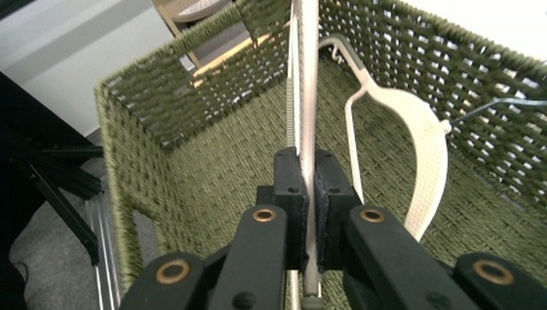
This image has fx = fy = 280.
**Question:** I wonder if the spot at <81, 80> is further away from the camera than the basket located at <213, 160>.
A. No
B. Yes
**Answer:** B

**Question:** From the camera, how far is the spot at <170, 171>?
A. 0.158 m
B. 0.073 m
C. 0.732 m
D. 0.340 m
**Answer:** D

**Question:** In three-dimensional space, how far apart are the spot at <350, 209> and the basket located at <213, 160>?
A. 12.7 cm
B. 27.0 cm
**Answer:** B

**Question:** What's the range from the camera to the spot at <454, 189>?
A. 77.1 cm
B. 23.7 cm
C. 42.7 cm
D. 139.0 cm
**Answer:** B

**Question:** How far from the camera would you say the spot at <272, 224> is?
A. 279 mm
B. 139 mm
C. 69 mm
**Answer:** C

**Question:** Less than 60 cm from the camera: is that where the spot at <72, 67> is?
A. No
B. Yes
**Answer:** A

